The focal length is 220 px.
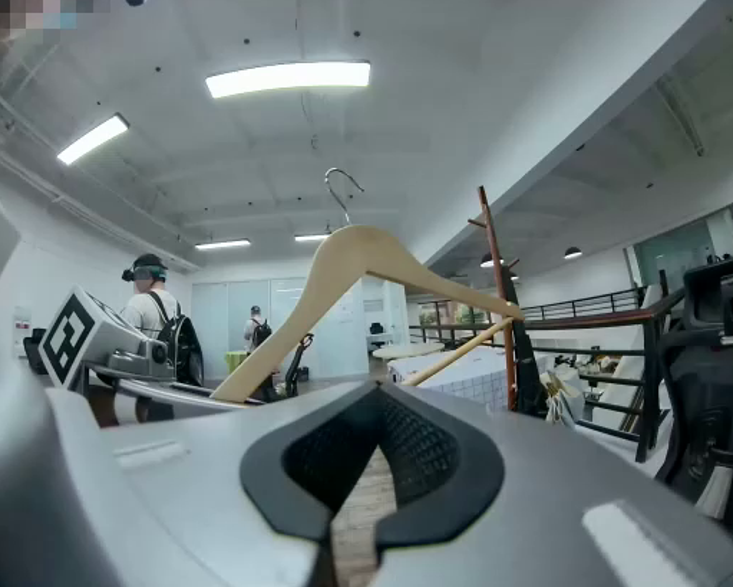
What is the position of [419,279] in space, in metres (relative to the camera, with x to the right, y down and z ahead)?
(0.052, -0.014, 0.206)

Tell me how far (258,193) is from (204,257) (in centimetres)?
269.6

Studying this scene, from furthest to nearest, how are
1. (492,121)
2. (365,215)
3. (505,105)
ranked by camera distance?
(365,215)
(492,121)
(505,105)

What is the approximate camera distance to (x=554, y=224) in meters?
4.339

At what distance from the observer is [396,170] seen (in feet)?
11.123

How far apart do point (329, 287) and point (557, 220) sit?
21.107 feet

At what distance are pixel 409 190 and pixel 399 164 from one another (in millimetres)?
768

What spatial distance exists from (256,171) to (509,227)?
18.645 ft

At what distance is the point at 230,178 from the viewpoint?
3.191 m

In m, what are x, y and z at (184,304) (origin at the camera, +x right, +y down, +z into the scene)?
(-4.636, 0.353, 4.657)

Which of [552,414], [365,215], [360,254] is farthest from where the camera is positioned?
[365,215]

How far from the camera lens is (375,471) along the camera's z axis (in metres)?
1.437

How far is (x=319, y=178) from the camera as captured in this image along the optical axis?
353.4 centimetres

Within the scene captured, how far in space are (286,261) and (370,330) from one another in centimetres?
276.8

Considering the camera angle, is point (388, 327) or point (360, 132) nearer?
point (360, 132)

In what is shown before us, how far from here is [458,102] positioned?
6.613ft

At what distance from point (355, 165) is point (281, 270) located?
10.049 ft

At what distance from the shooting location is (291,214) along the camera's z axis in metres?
4.284

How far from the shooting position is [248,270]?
5030 millimetres

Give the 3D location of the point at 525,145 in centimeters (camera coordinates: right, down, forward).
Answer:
(127.1, -117.3, 125.7)

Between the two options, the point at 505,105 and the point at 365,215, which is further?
the point at 365,215

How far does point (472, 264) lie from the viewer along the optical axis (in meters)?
6.299

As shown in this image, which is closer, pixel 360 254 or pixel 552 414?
pixel 360 254
